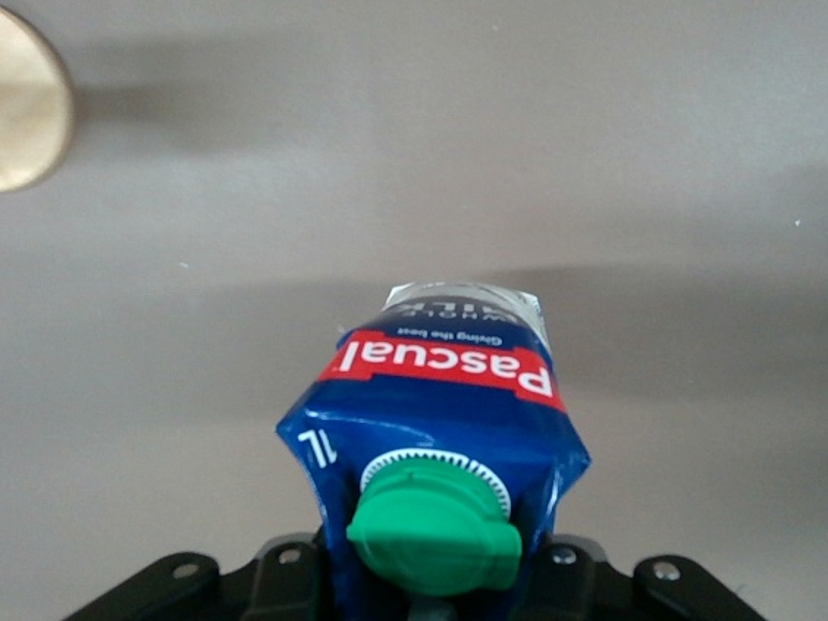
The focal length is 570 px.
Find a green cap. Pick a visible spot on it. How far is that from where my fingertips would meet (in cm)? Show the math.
Where the fingertips would meet: at (438, 531), depth ≈ 16.4 cm
Green cap: at (429, 529), depth ≈ 10.6 cm
Ahead = object depth − fingertip depth = 10.6 − 16.4 = -5.8 cm
Right of the fingertips ≈ 0.2 cm
Down from the fingertips ≈ -2.3 cm
Distance = √(ahead² + right² + down²) = √((-5.8)² + 0.2² + (-2.3)²) = 6.2 cm
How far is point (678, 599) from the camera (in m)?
0.094
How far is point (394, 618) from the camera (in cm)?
9.3
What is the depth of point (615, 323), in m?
0.422
